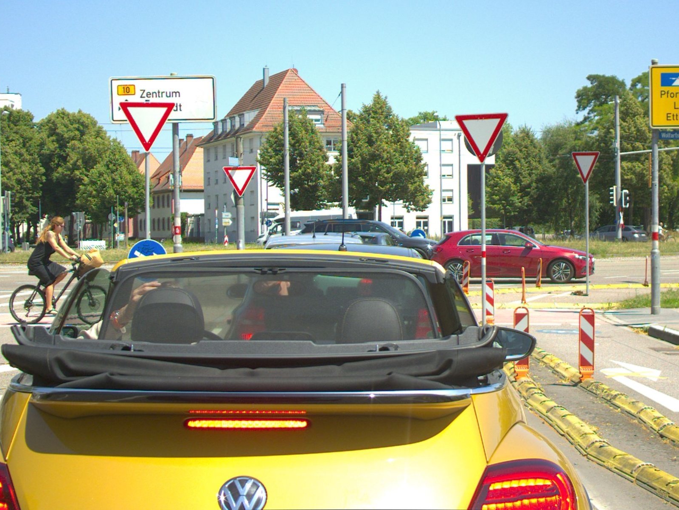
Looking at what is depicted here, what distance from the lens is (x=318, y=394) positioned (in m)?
3.68

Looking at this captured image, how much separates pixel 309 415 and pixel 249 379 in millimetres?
282

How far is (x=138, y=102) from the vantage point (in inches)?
837

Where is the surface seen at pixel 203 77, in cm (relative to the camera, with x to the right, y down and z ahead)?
(-238, -308, 2550)

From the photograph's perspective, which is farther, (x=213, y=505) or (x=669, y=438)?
(x=669, y=438)

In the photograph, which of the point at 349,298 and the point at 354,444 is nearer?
the point at 354,444

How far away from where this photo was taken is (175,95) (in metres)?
25.4

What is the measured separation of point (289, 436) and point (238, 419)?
176 mm

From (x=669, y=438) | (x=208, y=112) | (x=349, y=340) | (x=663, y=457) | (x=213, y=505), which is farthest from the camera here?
(x=208, y=112)

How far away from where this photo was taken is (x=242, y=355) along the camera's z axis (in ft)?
15.1

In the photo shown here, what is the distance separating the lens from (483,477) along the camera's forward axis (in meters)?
3.51

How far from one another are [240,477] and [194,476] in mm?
110

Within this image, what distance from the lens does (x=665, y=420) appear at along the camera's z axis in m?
11.4

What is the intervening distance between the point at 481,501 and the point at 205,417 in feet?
2.24

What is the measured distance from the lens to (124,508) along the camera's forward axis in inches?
132

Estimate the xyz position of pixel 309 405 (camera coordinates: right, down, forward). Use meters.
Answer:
(-0.07, 0.37, 3.62)

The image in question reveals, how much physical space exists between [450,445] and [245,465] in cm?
50

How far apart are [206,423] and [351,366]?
54 centimetres

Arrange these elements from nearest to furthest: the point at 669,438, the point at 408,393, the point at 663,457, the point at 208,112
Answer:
the point at 408,393 < the point at 663,457 < the point at 669,438 < the point at 208,112

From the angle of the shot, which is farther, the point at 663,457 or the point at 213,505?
the point at 663,457

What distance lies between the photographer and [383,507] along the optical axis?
3369 mm

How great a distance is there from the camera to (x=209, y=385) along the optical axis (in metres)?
3.86

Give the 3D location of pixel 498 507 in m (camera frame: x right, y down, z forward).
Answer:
(0.39, 0.61, 3.55)
